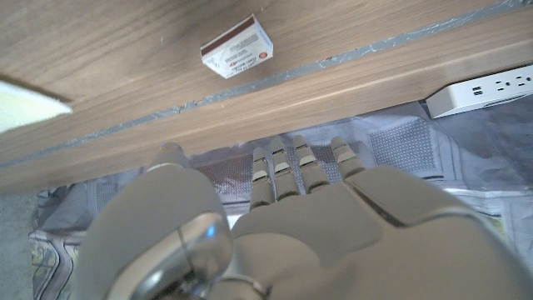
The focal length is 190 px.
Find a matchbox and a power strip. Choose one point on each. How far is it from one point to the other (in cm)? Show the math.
Matchbox: at (237, 47), depth ~ 15.4 cm
Power strip: at (482, 83), depth ~ 34.4 cm
Difference in the image plane ~ 43.1 cm
Depth difference = 34.4 - 15.4 = 19.0 cm
Total distance = sqrt(difference in the image plane**2 + depth difference**2) = sqrt(43.1**2 + 19.0**2) = 47.1 cm
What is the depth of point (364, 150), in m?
0.457
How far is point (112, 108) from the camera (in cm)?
23.2
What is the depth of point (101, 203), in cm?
62.2
